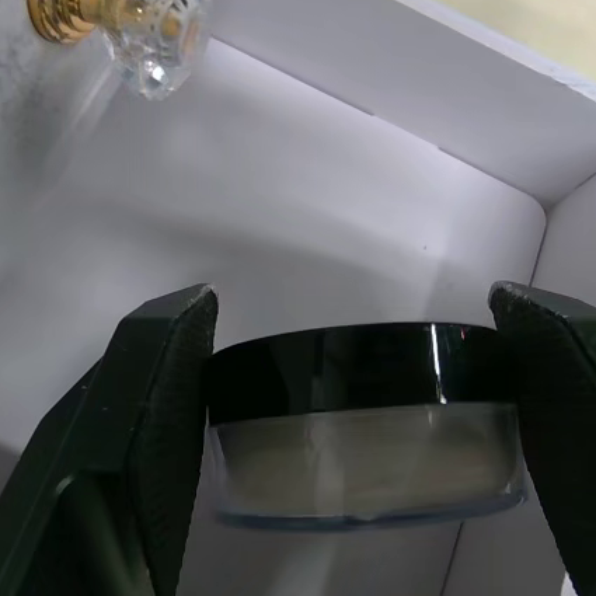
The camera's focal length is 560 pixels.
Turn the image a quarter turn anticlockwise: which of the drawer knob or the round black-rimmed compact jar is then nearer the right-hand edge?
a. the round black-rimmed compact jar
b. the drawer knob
a
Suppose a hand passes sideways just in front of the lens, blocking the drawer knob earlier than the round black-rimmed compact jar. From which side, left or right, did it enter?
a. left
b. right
a
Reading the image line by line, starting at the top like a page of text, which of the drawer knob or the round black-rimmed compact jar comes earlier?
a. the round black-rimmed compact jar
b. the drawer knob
b
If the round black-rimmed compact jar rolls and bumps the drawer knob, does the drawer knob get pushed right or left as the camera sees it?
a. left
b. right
a
